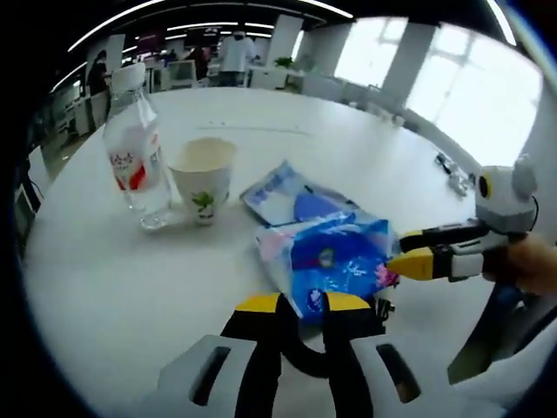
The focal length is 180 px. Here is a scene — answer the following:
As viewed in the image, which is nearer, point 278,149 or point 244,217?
point 244,217

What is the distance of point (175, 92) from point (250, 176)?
77.8cm

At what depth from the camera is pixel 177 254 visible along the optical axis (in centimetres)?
16.2

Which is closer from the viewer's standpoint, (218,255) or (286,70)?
(218,255)

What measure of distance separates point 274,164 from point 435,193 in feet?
1.60

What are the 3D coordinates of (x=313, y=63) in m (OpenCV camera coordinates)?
(0.470, -4.350, 3.961)

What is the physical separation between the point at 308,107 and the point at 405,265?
72.1cm

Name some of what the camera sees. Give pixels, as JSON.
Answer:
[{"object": "white table", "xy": [123, 279]}]

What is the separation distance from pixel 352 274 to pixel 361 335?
0.10m

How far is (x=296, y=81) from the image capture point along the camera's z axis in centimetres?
327.7

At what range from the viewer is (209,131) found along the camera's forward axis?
0.35 metres

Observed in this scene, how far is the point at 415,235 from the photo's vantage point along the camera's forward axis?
0.625 ft

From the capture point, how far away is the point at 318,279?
0.477ft

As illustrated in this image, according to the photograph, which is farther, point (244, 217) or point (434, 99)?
point (434, 99)

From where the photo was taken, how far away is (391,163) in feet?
1.58

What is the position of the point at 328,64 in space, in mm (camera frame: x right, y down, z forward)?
(779, -3747, 3442)

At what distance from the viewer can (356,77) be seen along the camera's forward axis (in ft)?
9.14

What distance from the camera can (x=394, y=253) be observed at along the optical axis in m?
0.19
